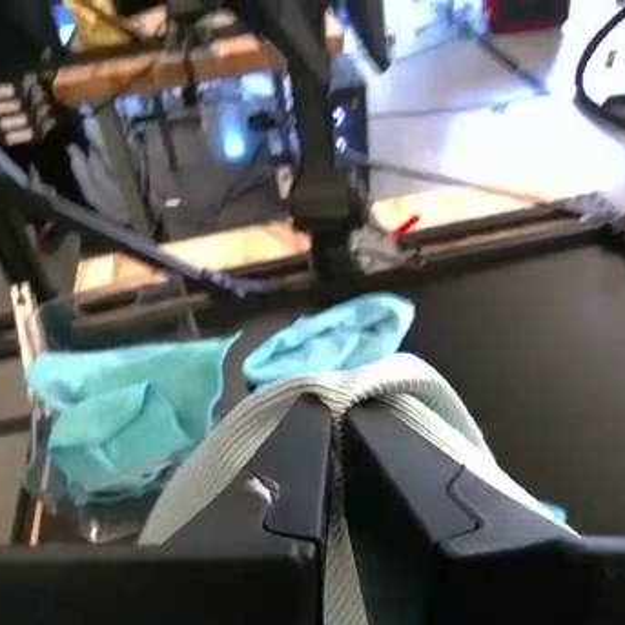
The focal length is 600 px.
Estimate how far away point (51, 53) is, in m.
1.627
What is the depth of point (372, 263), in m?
0.758
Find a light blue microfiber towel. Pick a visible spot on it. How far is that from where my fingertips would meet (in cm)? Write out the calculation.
Where the fingertips would meet: pixel (346, 425), depth: about 10.9 cm
Light blue microfiber towel: pixel (338, 339), depth: about 64.9 cm
Forward = object depth - fingertip depth = 64.9 - 10.9 = 54.0 cm
Right of the fingertips: about 4.4 cm
Down from the fingertips: about -0.2 cm
Straight-line distance = sqrt(forward^2 + right^2 + down^2) = sqrt(54.0^2 + 4.4^2 + (-0.2)^2) = 54.2 cm
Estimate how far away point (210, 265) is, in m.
0.831
